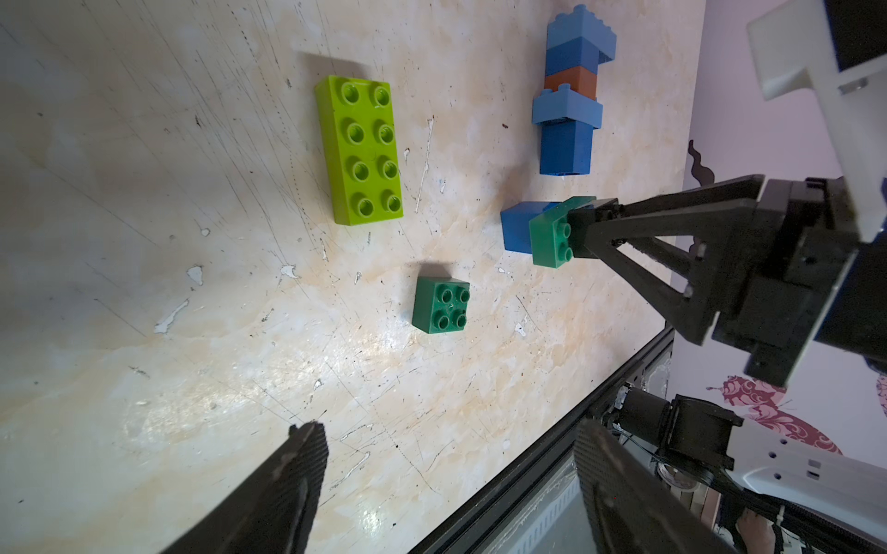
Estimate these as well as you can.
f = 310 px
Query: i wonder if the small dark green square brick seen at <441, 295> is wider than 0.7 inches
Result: yes
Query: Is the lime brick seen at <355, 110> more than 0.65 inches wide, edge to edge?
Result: yes
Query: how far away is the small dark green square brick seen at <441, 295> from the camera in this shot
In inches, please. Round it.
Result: 8 inches
